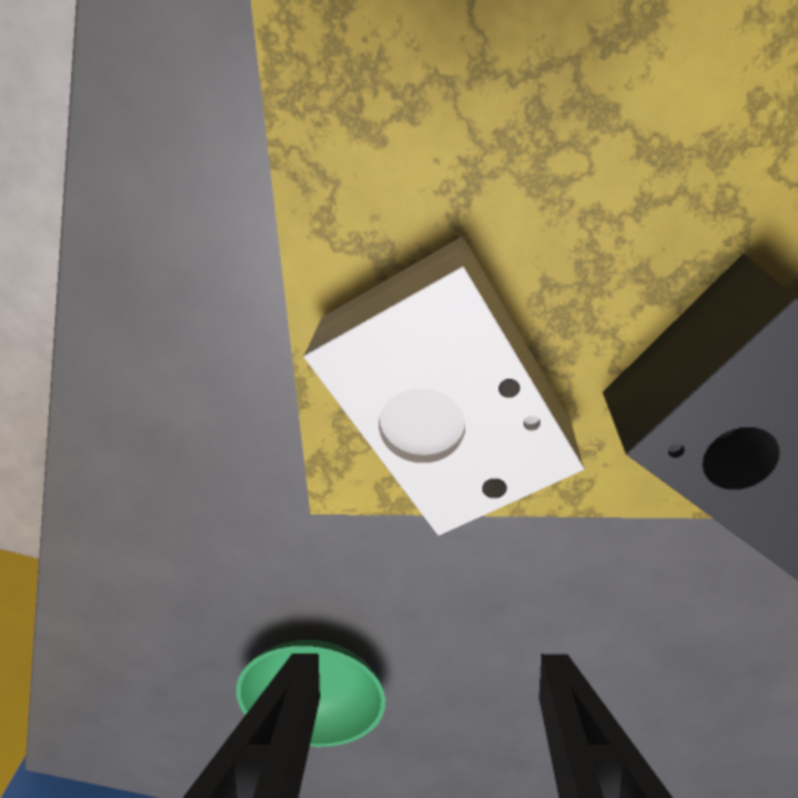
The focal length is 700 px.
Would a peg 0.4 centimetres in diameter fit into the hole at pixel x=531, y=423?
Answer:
yes
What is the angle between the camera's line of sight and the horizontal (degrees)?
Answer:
61
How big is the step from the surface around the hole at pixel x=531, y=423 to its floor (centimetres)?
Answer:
0.7
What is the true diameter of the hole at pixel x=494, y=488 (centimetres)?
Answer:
1.4
